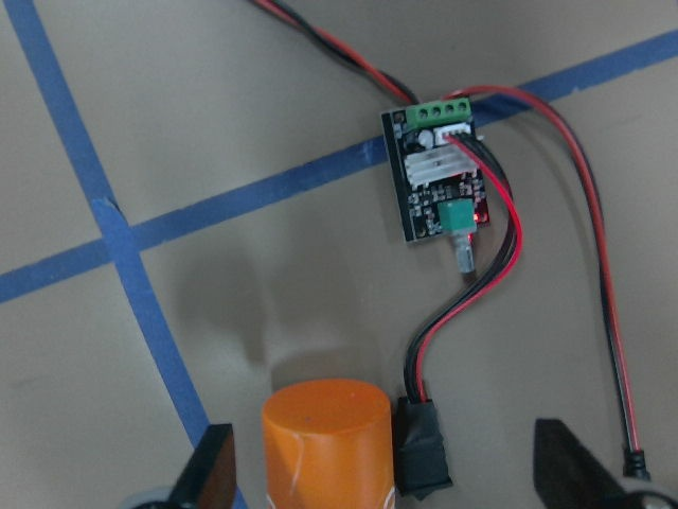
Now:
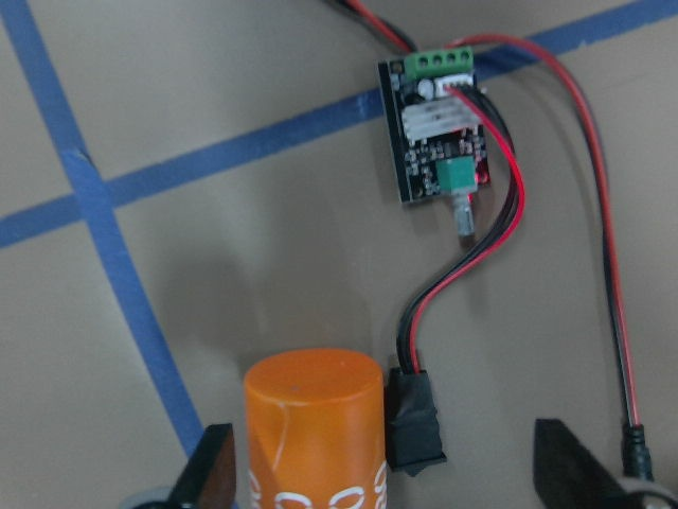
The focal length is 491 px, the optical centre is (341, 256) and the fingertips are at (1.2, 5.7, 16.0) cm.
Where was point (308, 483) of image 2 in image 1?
out of view
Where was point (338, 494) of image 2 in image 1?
out of view
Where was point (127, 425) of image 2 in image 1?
[153, 451]
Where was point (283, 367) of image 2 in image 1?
[298, 397]
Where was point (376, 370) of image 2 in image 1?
[384, 401]
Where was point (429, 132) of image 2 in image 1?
[430, 177]
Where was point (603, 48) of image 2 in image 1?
[595, 93]
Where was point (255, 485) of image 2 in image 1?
[273, 508]
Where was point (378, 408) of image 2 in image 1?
[387, 437]
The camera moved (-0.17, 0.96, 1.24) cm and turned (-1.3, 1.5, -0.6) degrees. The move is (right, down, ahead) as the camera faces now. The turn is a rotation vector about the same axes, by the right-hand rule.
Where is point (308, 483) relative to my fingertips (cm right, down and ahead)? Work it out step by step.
In image 1: out of view, so can't triangulate
Estimated depth ~ 14.7 cm
Right of the camera = (x - centre x) * depth / focal length = (308 - 341) * 14.7 / 491 = -1.0 cm
Down from the camera = (y - centre y) * depth / focal length = (483 - 256) * 14.7 / 491 = 6.8 cm
Offset = (right, down, depth) - fingertips = (-1.0, 6.8, 14.7) - (1.2, 5.7, 16.0) = (-2.2, 1.1, -1.3) cm
Would the fingertips close on that exact spot? maybe
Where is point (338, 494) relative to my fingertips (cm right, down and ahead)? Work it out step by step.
In image 1: out of view, so can't triangulate
Estimated depth ~ 14.8 cm
Right of the camera = (x - centre x) * depth / focal length = (338 - 341) * 14.8 / 491 = -0.1 cm
Down from the camera = (y - centre y) * depth / focal length = (494 - 256) * 14.8 / 491 = 7.2 cm
Offset = (right, down, depth) - fingertips = (-0.1, 7.2, 14.8) - (1.2, 5.7, 16.0) = (-1.3, 1.5, -1.2) cm
Would the fingertips close on that exact spot? maybe
